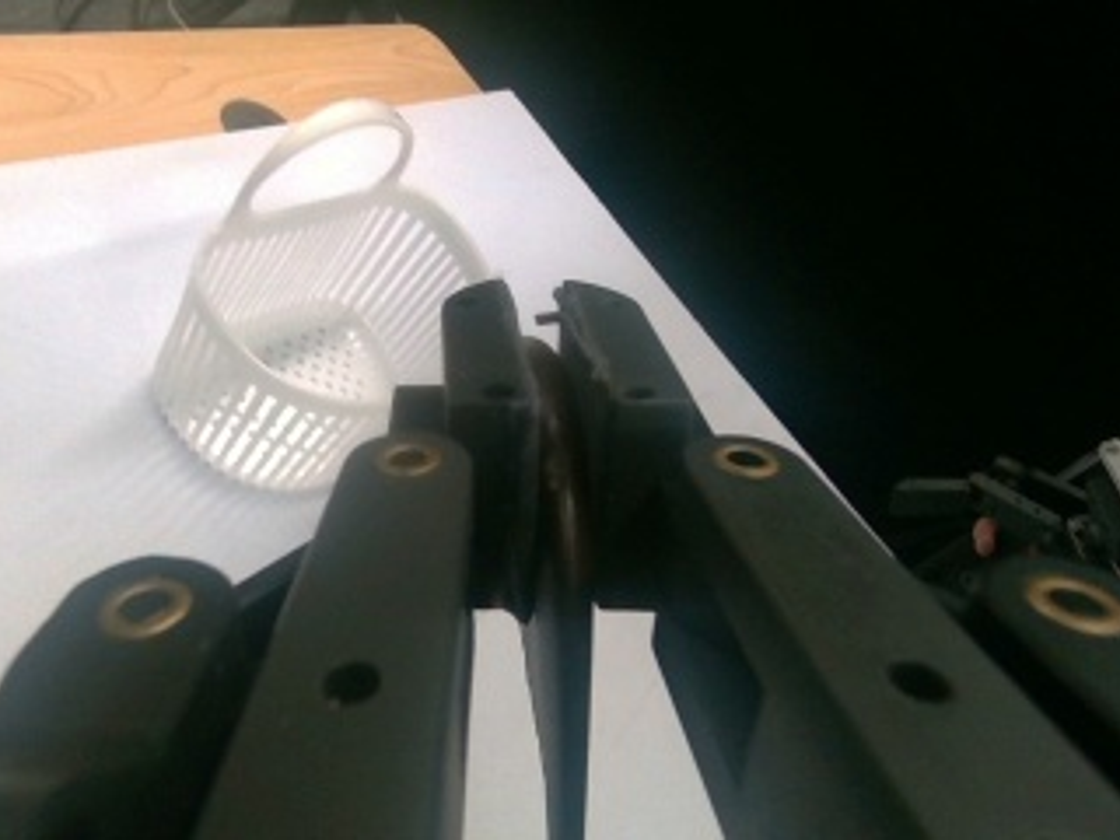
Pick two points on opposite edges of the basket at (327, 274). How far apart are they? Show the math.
Actual span ≈ 14.7 cm
Opposite edges: (220, 466), (401, 187)
Apparent span = √((401 − 220)² + (466 − 187)²) = 333 px
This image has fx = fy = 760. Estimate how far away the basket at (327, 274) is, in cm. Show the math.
Depth = focal length × actual span ÷ apparent span = 760 × 14.7 ÷ 333 = 33.5 cm
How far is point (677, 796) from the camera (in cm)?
38.4
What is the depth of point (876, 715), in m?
0.050
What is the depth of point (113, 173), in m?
0.378
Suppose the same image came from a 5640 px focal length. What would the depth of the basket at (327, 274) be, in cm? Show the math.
Depth = focal length × actual span ÷ apparent span = 5640 × 14.7 ÷ 333 = 249.0 cm
